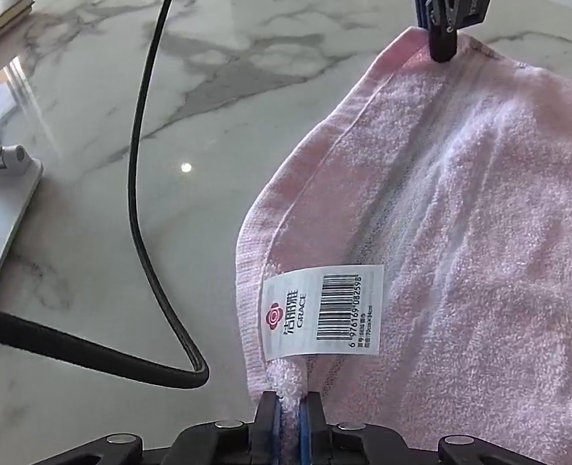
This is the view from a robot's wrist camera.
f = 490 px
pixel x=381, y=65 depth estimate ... 0.297 meters
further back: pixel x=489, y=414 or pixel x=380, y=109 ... pixel x=380, y=109
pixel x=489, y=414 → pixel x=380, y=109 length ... 0.177 meters
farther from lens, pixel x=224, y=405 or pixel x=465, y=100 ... pixel x=465, y=100
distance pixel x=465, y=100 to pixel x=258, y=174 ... 0.135 meters
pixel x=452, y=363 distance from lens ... 0.182 meters
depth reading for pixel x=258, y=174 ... 0.252 meters
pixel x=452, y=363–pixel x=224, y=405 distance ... 0.091 meters
